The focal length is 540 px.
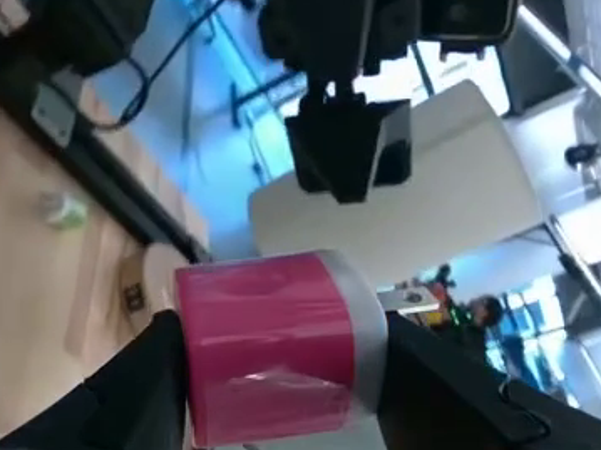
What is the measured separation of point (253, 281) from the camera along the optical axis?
0.324 ft

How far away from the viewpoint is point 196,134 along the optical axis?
3515 mm

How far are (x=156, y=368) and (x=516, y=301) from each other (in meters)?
4.989

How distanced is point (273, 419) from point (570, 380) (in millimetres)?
4995

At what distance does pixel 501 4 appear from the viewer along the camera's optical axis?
25.3cm

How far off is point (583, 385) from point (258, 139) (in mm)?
3243

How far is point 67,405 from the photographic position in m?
0.064

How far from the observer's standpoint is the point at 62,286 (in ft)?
1.617

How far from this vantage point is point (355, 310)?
0.312 ft

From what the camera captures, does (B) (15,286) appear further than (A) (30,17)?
No

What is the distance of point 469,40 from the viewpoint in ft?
0.875

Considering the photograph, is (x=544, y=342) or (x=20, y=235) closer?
(x=20, y=235)

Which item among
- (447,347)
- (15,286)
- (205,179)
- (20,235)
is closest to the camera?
(447,347)

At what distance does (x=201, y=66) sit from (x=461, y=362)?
14.537ft

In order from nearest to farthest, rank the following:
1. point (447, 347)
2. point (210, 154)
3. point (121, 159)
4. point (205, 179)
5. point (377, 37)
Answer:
point (447, 347)
point (377, 37)
point (121, 159)
point (205, 179)
point (210, 154)

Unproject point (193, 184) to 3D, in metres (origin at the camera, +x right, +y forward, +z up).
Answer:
(-0.628, 3.142, 0.232)

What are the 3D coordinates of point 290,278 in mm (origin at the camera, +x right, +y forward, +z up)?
(-2, 100, -10)

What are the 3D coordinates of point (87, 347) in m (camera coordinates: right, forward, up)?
(-0.200, 0.492, -0.115)

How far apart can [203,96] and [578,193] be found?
3.363 metres

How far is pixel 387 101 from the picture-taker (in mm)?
261

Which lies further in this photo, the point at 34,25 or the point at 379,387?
the point at 34,25

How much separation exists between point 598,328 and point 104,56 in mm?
4889

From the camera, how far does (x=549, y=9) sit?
4.939 m
